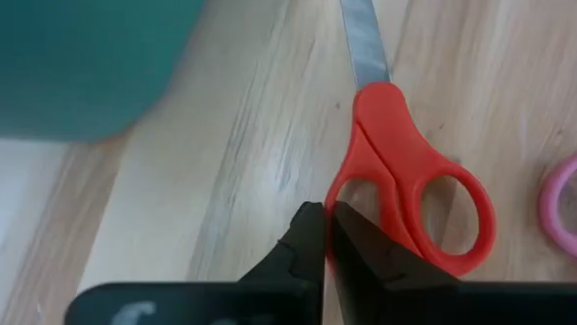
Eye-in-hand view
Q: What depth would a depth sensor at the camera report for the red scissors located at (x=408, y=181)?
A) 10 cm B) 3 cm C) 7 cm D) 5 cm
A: A)
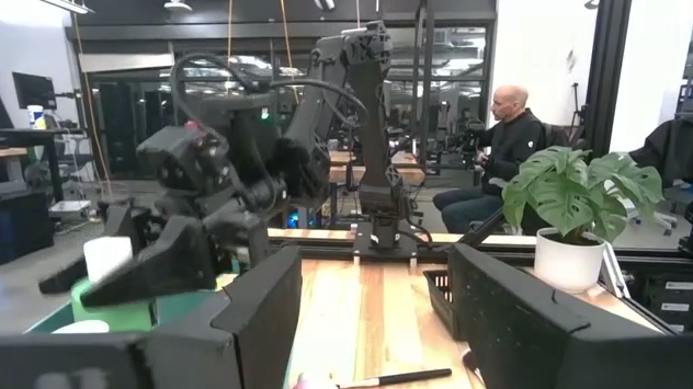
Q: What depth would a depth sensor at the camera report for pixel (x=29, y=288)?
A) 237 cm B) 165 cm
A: A)
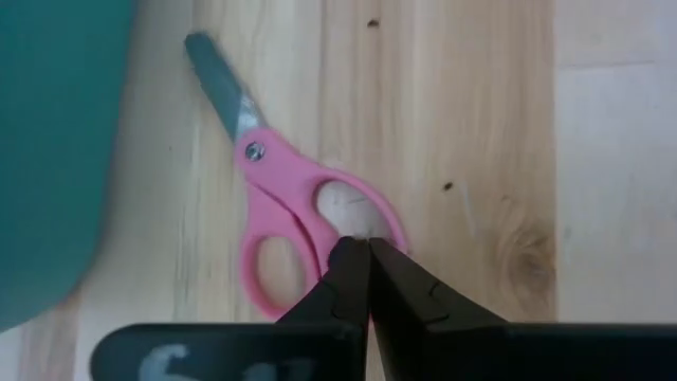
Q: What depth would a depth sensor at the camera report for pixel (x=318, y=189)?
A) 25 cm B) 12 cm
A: B)
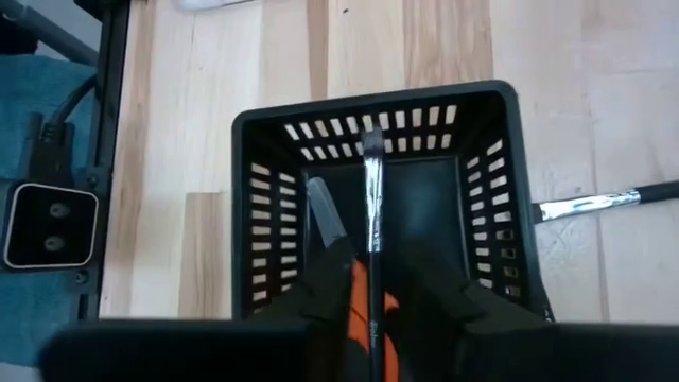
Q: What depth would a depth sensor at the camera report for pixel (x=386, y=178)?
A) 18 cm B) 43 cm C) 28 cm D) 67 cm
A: A)
